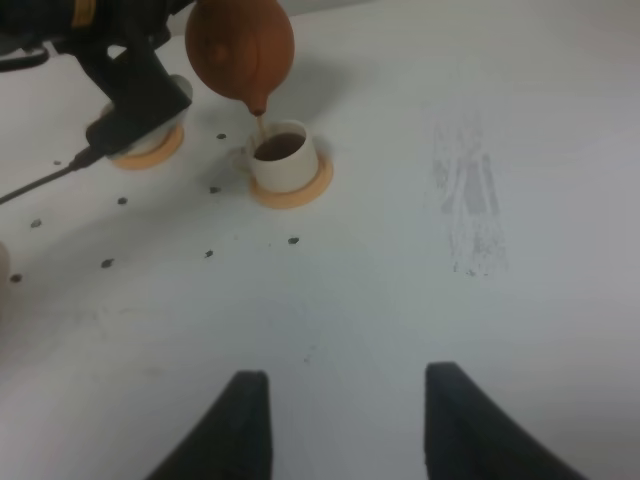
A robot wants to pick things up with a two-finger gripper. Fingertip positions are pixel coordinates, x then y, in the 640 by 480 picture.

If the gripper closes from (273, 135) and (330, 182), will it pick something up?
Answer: Yes

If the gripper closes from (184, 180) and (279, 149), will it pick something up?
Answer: No

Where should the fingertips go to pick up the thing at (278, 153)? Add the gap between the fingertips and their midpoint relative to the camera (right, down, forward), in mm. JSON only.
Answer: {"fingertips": [[242, 181], [328, 152]], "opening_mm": 77, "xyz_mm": [-27, -65, 512]}

